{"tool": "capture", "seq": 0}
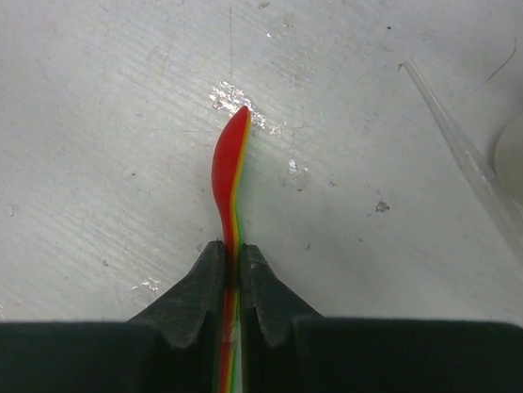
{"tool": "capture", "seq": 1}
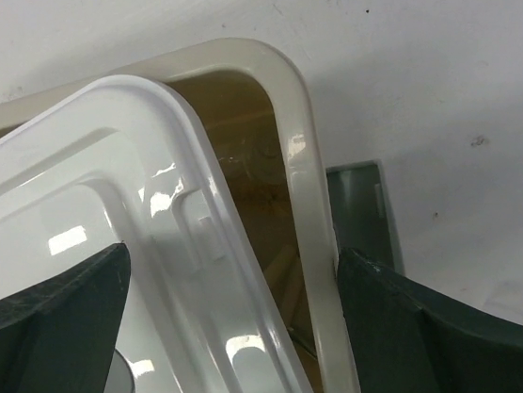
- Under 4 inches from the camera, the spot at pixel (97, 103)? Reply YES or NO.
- NO
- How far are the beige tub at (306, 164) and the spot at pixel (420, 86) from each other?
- 6.3 inches
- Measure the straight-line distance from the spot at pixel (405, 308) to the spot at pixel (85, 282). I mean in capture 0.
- 4.8 inches
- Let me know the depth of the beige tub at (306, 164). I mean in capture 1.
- 5.9 inches
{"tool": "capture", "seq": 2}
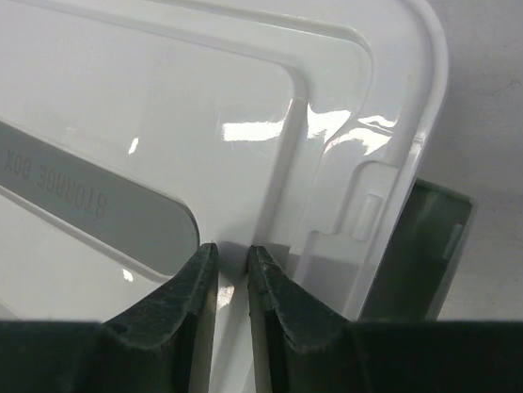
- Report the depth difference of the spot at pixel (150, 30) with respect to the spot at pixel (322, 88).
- 1.1 inches
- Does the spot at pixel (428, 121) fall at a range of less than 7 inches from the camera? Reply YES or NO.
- YES
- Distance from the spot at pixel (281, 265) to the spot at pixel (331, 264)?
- 0.7 inches
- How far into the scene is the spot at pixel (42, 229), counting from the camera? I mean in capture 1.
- 6.4 inches
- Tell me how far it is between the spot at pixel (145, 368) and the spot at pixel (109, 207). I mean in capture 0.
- 4.7 inches
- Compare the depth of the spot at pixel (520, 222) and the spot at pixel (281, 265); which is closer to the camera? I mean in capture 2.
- The spot at pixel (281, 265)
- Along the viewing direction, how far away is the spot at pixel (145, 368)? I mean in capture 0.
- 1.6 inches
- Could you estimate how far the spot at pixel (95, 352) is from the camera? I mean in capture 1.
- 4.3 inches
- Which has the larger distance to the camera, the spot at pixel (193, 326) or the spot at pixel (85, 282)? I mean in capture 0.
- The spot at pixel (85, 282)
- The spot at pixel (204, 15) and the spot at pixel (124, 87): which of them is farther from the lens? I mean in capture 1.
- The spot at pixel (204, 15)
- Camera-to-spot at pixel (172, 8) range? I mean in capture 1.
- 12.1 inches
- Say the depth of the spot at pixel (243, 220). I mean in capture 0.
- 6.0 inches
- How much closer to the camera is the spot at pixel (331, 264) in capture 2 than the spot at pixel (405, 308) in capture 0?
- 0.8 inches
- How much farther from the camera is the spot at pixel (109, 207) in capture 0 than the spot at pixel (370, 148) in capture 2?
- 0.9 inches
